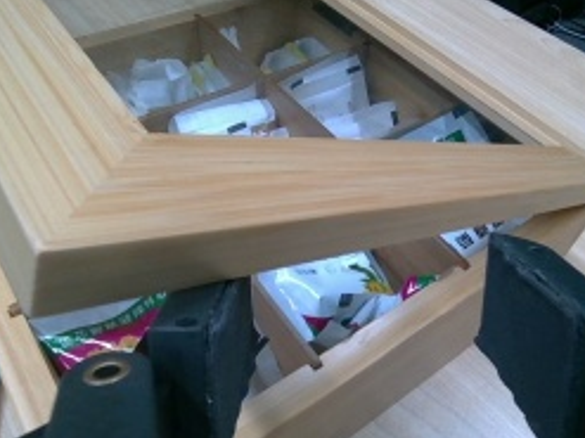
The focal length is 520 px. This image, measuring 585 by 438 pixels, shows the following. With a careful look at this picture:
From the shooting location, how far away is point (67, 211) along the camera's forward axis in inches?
2.94

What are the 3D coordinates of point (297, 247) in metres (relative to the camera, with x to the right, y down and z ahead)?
(0.001, 0.005, 0.094)

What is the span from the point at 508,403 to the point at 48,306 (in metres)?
0.218

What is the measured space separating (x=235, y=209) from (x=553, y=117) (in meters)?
0.368

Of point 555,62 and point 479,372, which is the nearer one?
point 479,372

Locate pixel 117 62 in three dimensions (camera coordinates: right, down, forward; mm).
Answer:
(-94, -84, 287)

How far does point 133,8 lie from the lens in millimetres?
451

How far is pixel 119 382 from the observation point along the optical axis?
6.3 centimetres

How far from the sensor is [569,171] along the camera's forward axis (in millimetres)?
196

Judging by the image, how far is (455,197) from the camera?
135 millimetres

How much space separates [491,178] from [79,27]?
0.379 metres

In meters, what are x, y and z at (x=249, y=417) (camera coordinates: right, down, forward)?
(-0.012, 0.058, 0.149)

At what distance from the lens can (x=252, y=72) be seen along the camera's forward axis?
26.8 centimetres

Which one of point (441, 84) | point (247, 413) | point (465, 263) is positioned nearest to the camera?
point (247, 413)

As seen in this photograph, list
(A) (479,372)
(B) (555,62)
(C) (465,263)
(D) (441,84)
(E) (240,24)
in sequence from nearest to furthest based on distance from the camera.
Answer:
(C) (465,263), (A) (479,372), (D) (441,84), (E) (240,24), (B) (555,62)

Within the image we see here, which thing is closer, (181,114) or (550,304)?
(550,304)

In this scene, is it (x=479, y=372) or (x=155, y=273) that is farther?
(x=479, y=372)

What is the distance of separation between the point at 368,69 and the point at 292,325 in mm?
180

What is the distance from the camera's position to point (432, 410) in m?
0.227

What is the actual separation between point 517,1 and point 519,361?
176.2 cm

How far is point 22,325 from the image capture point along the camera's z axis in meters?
0.167

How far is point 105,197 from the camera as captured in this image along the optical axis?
7.9 cm

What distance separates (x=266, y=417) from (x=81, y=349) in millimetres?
69
